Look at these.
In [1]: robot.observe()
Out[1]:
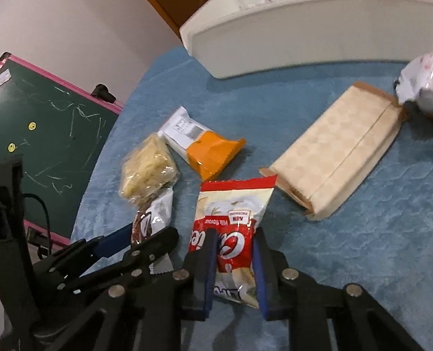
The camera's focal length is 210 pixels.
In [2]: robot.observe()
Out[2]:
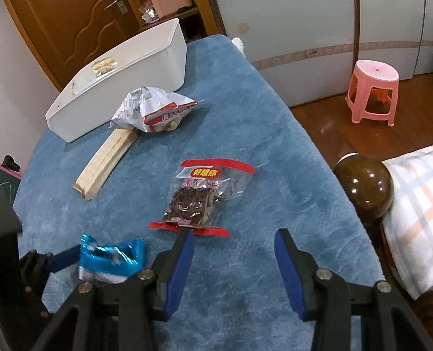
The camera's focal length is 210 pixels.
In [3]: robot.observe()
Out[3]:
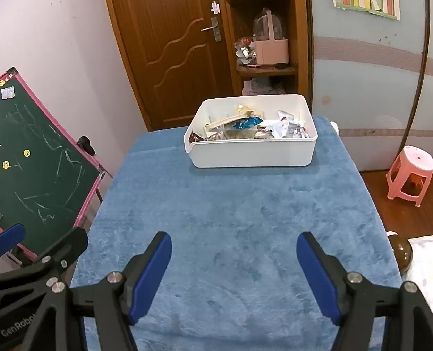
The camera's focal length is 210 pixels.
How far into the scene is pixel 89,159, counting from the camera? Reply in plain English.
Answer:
Pixel 89,159 appears at a camera distance of 0.816 metres.
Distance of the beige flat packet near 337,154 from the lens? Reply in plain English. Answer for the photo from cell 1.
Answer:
The beige flat packet near 337,154 has a depth from the camera of 0.126 metres.
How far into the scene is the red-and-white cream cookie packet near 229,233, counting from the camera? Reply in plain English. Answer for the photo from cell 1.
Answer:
From the lens, the red-and-white cream cookie packet near 229,233 is about 0.111 metres away.
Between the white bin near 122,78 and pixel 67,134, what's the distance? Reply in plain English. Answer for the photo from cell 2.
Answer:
The Euclidean distance from the white bin near 122,78 to pixel 67,134 measures 0.188 metres.
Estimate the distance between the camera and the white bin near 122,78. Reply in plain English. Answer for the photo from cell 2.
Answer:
The distance from the camera to the white bin near 122,78 is 0.289 metres.
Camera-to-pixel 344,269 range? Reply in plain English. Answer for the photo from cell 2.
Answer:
The camera sees pixel 344,269 at a depth of 0.123 metres.
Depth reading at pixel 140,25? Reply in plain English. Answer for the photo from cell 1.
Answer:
The distance from the camera to pixel 140,25 is 1.076 metres.
